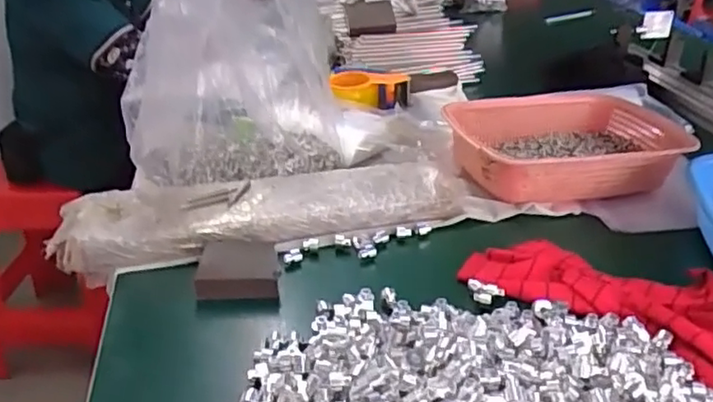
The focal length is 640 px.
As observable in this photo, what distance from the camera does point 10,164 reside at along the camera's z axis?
1.318 meters

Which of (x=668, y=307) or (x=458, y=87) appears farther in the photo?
(x=458, y=87)

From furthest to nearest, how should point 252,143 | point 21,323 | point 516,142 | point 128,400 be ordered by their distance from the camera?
point 21,323
point 516,142
point 252,143
point 128,400

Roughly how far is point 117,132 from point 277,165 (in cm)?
54.3

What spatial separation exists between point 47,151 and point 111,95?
0.245 metres

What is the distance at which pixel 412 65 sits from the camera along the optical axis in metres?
1.219

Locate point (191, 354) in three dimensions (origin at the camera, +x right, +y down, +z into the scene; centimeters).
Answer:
(-14.7, 13.7, 57.4)

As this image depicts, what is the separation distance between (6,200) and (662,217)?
120.6 centimetres

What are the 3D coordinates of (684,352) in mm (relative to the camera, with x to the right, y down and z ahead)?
(278, 129, 546)

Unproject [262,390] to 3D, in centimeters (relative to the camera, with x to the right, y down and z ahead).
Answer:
(-7.4, 14.8, 50.4)

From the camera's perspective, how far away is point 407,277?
2.314 ft

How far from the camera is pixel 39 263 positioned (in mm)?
1663

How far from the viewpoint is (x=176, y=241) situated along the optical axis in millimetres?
667

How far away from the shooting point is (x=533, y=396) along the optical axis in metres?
0.455

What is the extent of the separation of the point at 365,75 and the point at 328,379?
0.664 meters

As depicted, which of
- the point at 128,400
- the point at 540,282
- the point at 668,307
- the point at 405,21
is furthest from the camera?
the point at 405,21

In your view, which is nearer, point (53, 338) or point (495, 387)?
point (495, 387)

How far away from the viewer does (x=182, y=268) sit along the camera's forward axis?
0.670m

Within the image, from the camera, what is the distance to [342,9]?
1242mm

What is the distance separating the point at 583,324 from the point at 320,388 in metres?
0.250

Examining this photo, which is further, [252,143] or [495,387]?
[252,143]

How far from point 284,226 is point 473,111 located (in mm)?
336

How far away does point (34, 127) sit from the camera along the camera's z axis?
1271mm
